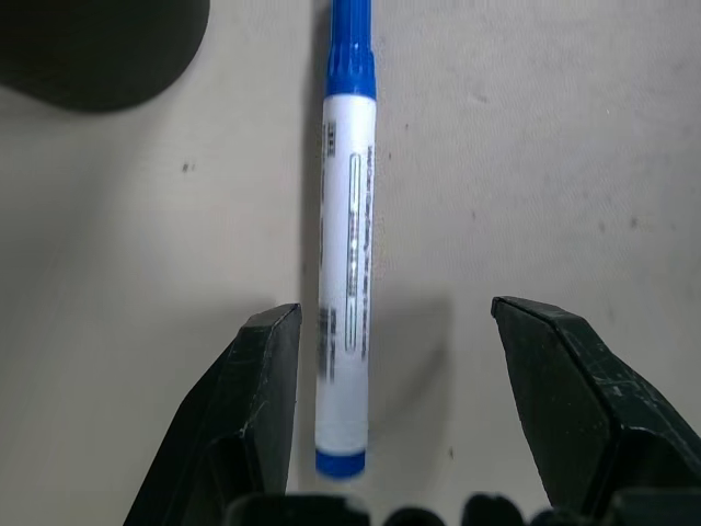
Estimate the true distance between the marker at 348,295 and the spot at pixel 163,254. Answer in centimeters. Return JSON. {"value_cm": 5}
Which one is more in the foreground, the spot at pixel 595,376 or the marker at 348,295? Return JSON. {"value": "spot at pixel 595,376"}
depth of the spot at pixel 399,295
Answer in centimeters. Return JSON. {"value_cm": 13}
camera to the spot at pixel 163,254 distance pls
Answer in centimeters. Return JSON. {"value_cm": 12}
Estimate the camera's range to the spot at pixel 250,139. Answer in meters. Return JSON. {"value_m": 0.12}
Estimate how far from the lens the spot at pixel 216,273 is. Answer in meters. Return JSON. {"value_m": 0.12}
